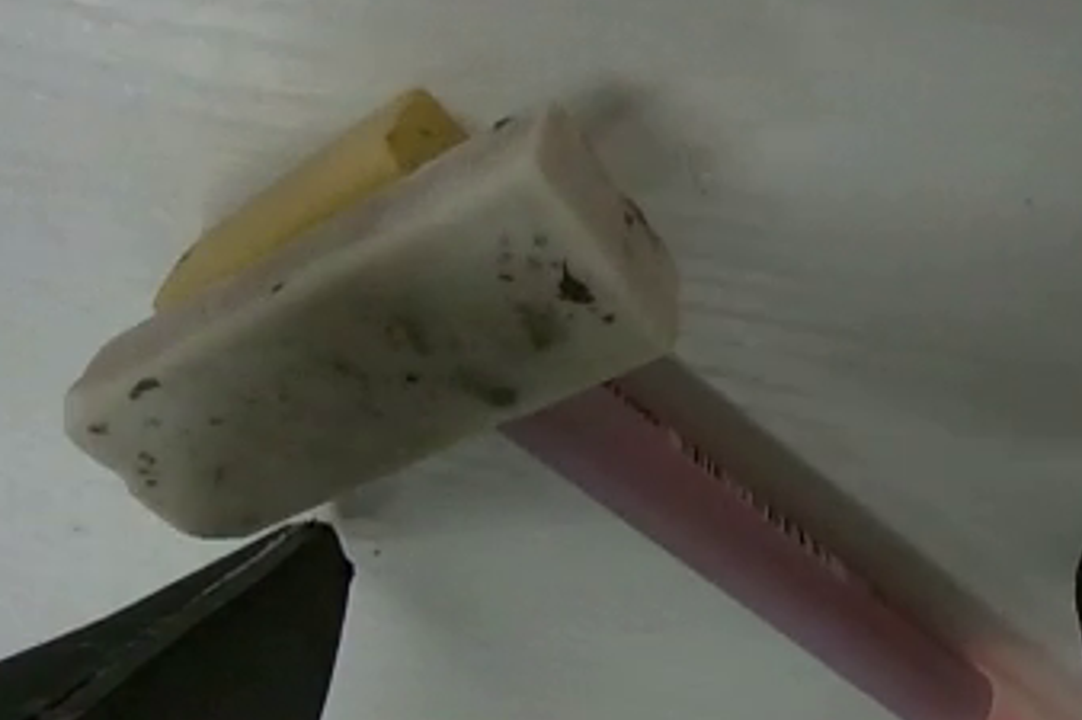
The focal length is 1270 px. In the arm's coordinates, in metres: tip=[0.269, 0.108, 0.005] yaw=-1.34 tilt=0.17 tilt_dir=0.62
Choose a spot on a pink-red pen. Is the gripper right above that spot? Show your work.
Pink-red pen: at (811, 574)
Where the gripper would land: (703, 548)
Error right in the image ≈ 0.013 m
Error up in the image ≈ 0.001 m
Image right, in the arm's axes = (cos(yaw), sin(yaw)) = (cos(-1.34), sin(-1.34)) = (0.229, -0.973)
Image up, in the arm's axes = (-sin(yaw), cos(yaw)) = (0.973, 0.229)
Move = error right × image right + error up × image up = 0.013 × (0.229, -0.973) + 0.001 × (0.973, 0.229) = (0.004, -0.012) m
Target = tip + move = (0.269, 0.108) + (0.004, -0.012) = (0.273, 0.096) m
Length of the move = √(0.004² + (-0.012)²) = 0.013 m
Lined up (within 0.02 m)? 0.013 < 0.02, so yes
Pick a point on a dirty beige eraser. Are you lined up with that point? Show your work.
Dirty beige eraser: at (379, 324)
Where the gripper would land: (703, 548)
Error right in the image ≈ -0.023 m
Error up in the image ≈ 0.049 m
Image right, in the arm's axes = (cos(yaw), sin(yaw)) = (cos(-1.34), sin(-1.34)) = (0.229, -0.973)
Image up, in the arm's axes = (-sin(yaw), cos(yaw)) = (0.973, 0.229)
Move = error right × image right + error up × image up = -0.023 × (0.229, -0.973) + 0.049 × (0.973, 0.229) = (0.042, 0.034) m
Target = tip + move = (0.269, 0.108) + (0.042, 0.034) = (0.311, 0.142) m
Length of the move = √(0.042² + 0.034²) = 0.054 m
Lined up (within 0.02 m)? 0.054 ≥ 0.02, so no
